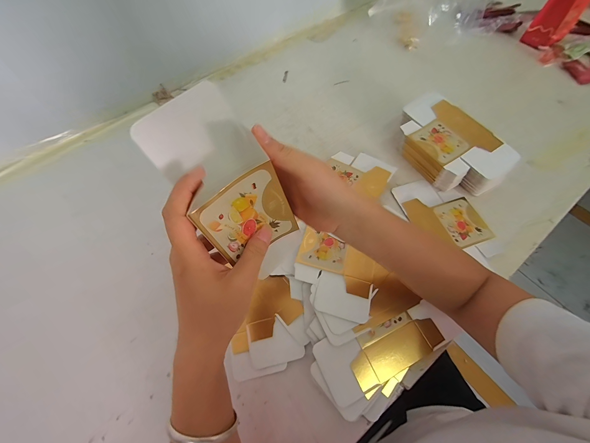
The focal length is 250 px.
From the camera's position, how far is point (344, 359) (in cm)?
29.4

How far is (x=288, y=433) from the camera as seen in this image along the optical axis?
0.286 metres

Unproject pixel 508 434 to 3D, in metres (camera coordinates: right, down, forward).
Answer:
(0.183, 0.182, 0.214)

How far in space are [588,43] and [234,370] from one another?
995 mm

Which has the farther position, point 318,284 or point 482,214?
point 482,214

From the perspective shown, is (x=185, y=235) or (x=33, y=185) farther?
(x=33, y=185)

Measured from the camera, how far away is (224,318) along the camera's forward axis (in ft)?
0.597

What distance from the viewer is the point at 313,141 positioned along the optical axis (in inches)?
19.39

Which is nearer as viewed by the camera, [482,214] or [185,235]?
[185,235]

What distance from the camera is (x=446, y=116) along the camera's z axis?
0.430m

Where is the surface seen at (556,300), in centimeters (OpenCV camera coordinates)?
(109.1, 32.7, 104.2)

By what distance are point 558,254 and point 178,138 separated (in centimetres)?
156.5

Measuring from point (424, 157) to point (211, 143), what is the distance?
13.85 inches

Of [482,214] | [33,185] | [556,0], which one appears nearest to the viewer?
[482,214]

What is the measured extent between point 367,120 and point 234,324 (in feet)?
1.571

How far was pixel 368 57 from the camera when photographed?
23.19 inches

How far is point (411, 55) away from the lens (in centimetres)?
62.0

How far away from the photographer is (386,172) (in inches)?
16.91

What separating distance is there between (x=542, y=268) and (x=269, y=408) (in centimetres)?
137.9

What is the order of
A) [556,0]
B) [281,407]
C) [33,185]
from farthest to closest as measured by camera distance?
[556,0] → [33,185] → [281,407]

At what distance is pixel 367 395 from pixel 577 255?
142.4 centimetres

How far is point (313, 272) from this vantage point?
34.6 centimetres

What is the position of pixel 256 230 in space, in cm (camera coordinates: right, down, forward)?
(-3.4, 0.8, 21.6)
